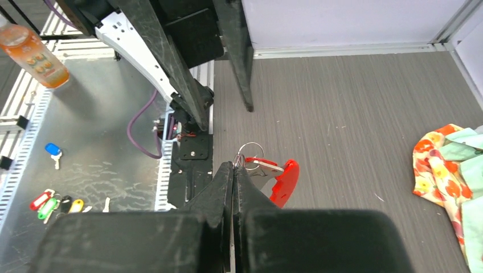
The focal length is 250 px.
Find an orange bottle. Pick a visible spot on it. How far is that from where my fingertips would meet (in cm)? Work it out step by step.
Where the fingertips would meet: at (233, 169), depth ≈ 14.9 cm
Orange bottle: at (35, 54), depth ≈ 60.4 cm
Forward = object depth − fingertip depth = 60.4 − 14.9 = 45.5 cm
Right of the fingertips ≈ -50.0 cm
Down from the fingertips ≈ -23.0 cm
Total distance = √(forward² + right² + down²) = √(45.5² + (-50.0)² + (-23.0)²) = 71.4 cm
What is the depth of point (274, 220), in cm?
3.4
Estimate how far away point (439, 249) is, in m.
0.495
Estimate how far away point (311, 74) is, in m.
0.705
